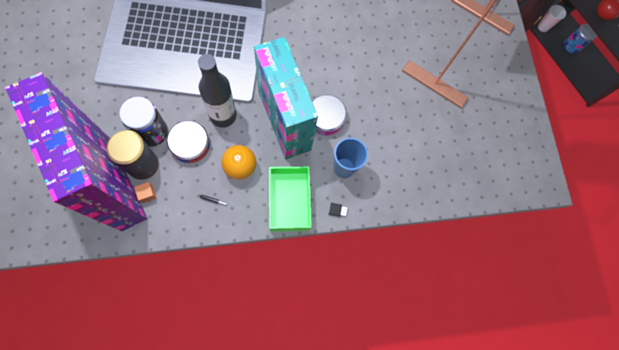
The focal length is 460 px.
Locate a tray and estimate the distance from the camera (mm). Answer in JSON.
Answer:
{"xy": [289, 199], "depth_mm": 955}

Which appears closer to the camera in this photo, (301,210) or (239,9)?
(301,210)

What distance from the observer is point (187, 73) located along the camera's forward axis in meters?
1.01

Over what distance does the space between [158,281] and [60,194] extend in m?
1.00

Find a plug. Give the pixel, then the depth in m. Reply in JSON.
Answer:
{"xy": [337, 210], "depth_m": 0.948}

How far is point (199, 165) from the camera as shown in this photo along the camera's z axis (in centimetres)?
96.5

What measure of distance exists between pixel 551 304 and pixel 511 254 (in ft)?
0.71

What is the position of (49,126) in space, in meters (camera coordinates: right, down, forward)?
(-0.380, -0.071, 0.667)

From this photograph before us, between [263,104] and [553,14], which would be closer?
[263,104]

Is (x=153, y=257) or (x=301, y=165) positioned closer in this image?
(x=301, y=165)

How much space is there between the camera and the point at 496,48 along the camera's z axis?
1087 millimetres

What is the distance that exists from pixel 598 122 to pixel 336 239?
1175 mm

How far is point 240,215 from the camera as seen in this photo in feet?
3.09

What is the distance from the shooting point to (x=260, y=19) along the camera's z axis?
1.05m

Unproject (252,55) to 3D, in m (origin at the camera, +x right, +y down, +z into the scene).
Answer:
(-0.129, -0.271, 1.028)

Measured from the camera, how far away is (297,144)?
908mm

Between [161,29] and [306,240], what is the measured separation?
889 mm

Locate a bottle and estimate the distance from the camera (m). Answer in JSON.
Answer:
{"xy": [216, 92], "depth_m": 0.843}

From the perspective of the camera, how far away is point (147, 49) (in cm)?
101.6

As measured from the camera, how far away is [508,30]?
108.8cm

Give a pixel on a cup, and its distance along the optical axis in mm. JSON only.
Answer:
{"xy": [349, 157], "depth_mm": 972}
